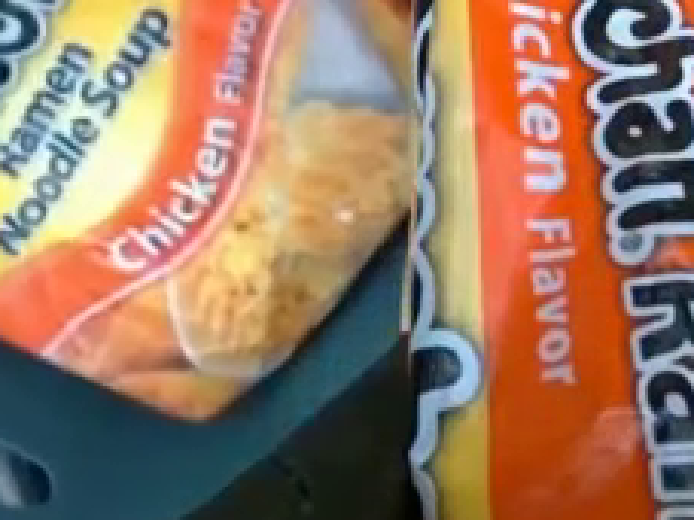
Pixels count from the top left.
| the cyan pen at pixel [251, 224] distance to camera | cyan pen not found |
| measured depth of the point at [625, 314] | 8 centimeters |
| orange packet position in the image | [601, 223] |
